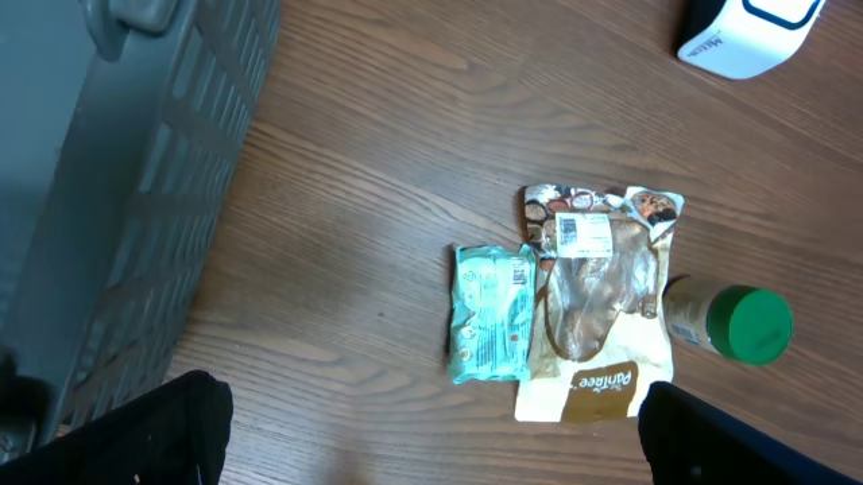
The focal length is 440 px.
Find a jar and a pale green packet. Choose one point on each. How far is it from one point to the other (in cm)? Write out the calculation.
Jar: at (732, 318), depth ≈ 36.3 cm
Pale green packet: at (495, 271), depth ≈ 38.2 cm
Difference in the image plane ≈ 20.0 cm
Depth difference = 38.2 − 36.3 = 1.9 cm
Straight-line distance = √(difference in the image plane² + depth difference²) = √(20.0² + 1.9²) = 20.1 cm
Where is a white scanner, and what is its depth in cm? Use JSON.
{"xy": [745, 34], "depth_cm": 38.0}
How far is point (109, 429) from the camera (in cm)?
6.6
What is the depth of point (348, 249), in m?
0.380
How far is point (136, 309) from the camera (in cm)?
19.1
